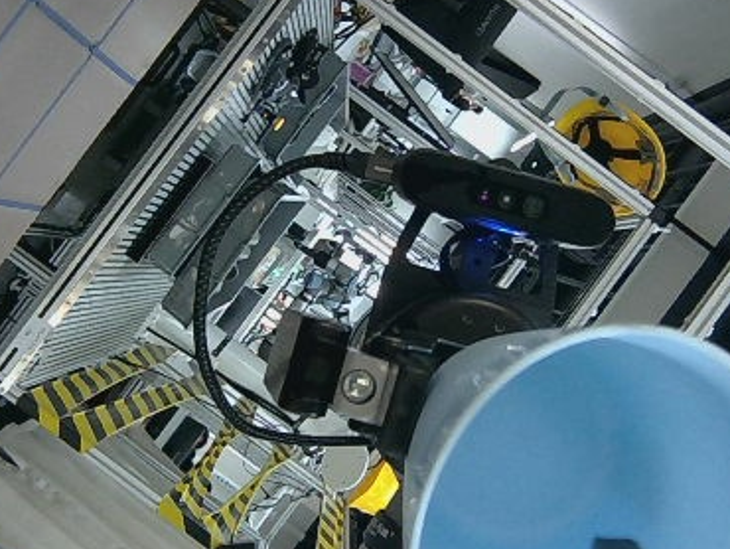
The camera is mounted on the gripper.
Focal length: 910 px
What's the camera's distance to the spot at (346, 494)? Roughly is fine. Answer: The distance between the lens and the spot at (346, 494) is 0.60 meters.
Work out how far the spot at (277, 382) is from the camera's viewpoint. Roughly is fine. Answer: The spot at (277, 382) sits 0.30 meters from the camera.
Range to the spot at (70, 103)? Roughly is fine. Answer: Relative to the camera, the spot at (70, 103) sits at a depth of 1.22 meters.
